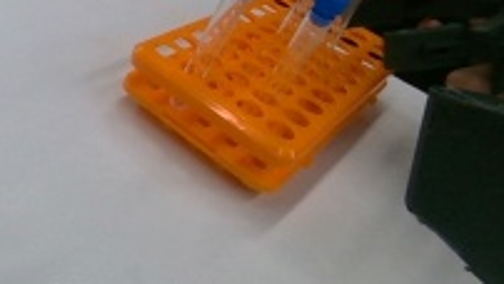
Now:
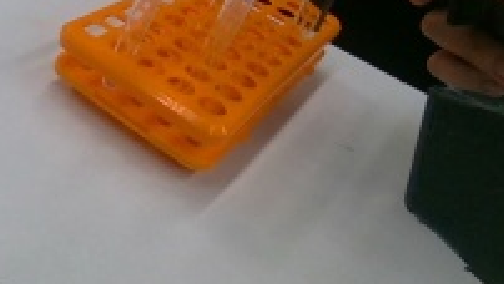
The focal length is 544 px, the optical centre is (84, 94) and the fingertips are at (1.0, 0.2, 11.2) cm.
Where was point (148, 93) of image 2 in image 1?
[217, 113]
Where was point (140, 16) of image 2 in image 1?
[210, 40]
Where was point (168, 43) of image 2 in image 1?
[235, 67]
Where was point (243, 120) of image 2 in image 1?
[310, 145]
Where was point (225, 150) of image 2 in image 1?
[291, 173]
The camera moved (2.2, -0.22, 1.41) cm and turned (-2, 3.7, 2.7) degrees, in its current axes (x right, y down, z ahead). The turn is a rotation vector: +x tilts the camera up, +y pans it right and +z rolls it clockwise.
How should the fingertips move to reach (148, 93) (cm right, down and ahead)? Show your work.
In image 1: (217, 113)
Lens distortion: small
Without the rotation = (217, 113) rotated by (2, -3.7, -2.7) degrees = (181, 88)
Parallax in x = 181 - 148 = 33 px
Pixels from centre = 181 - 84 = 97 px
Depth = (focal length * move right - pixels from centre * move ahead) / parallax = (544 * 2.2 - 97 * 1.41) / 33 = (1196.8 - 136.77) / 33 = 1060.03 / 33 = 32.1 cm
Right of the camera = (x - centre x) * depth / focal length = (148 - 84) * 32.1 / 544 = 3.8 cm
Down from the camera = (y - centre y) * depth / focal length = (93 - 94) * 32.1 / 544 = -0.1 cm
From the fingertips = (right, down, depth) - fingertips = (3.8, -0.1, 32.1) - (1.0, 0.2, 11.2) = (2.8, -0.3, 20.9) cm
Between the fingers? no
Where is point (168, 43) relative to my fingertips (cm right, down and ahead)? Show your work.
In image 1: (235, 67)
Lens distortion: small
Without the rotation = (235, 67) rotated by (2, -3.7, -2.7) degrees = (196, 42)
Parallax in x = 196 - 168 = 28 px
Pixels from centre = 196 - 84 = 112 px
Depth = (focal length * move right - pixels from centre * move ahead) / parallax = (544 * 2.2 - 112 * 1.41) / 28 = (1196.8 - 157.92) / 28 = 1038.88 / 28 = 37.1 cm
Right of the camera = (x - centre x) * depth / focal length = (168 - 84) * 37.1 / 544 = 5.7 cm
Down from the camera = (y - centre y) * depth / focal length = (43 - 94) * 37.1 / 544 = -3.5 cm
From the fingertips = (right, down, depth) - fingertips = (5.7, -3.5, 37.1) - (1.0, 0.2, 11.2) = (4.7, -3.7, 25.9) cm
Between the fingers? no
